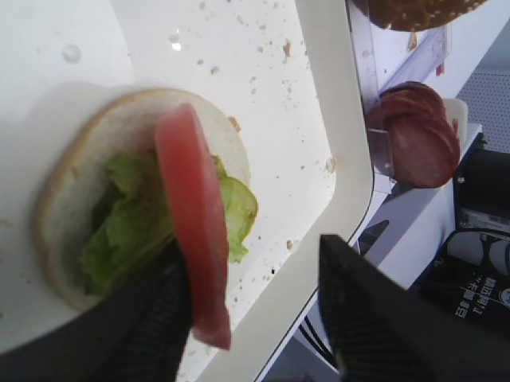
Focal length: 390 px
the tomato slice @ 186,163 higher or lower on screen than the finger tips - higher
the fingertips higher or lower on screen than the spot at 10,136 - lower
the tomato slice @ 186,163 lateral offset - left: 1.9 centimeters
